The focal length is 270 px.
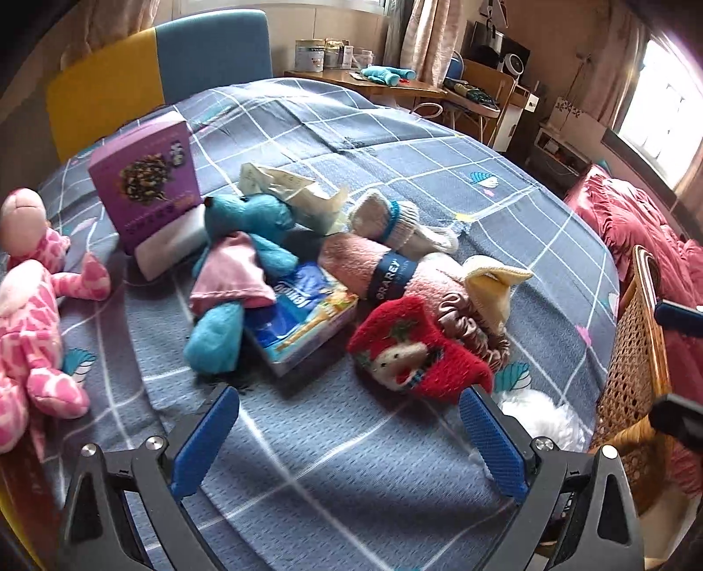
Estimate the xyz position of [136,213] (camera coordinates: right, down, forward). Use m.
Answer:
(-0.208, -0.091, 0.192)

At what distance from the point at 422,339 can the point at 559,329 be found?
173mm

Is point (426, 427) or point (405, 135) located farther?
point (405, 135)

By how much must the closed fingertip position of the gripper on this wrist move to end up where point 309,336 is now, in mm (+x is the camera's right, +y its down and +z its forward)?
(-25, -16, 39)

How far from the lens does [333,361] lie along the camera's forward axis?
7.31 inches

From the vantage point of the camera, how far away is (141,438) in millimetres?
129

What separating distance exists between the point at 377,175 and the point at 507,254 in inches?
7.78

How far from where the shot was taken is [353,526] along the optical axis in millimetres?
118

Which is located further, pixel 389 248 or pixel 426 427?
pixel 389 248

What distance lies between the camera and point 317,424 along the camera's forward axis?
0.153 m

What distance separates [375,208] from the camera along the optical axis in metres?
0.210

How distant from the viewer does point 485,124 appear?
1459 mm

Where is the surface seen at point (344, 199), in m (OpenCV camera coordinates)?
(-0.004, -0.087, 0.208)

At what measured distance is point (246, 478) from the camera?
0.403 feet

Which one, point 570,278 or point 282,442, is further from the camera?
point 570,278

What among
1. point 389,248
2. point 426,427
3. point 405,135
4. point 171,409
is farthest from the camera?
point 405,135

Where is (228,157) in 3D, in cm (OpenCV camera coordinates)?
(-18.7, -23.1, 34.0)

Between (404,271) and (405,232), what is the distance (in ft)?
0.145

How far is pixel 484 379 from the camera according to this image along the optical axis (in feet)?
0.472

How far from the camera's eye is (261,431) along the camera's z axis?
13.9 cm

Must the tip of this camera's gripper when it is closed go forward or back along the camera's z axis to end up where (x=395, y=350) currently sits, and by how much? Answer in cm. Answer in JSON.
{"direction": "forward", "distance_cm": 3.1}

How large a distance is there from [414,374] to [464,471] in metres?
0.074

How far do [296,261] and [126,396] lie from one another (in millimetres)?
168

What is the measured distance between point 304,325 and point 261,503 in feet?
0.376

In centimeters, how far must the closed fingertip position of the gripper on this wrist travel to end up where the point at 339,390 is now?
4.9

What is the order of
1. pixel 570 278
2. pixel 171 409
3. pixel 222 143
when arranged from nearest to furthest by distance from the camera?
pixel 171 409
pixel 570 278
pixel 222 143

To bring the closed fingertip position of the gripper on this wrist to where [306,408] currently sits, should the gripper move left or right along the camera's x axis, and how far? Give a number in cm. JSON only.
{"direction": "left", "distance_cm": 2.7}
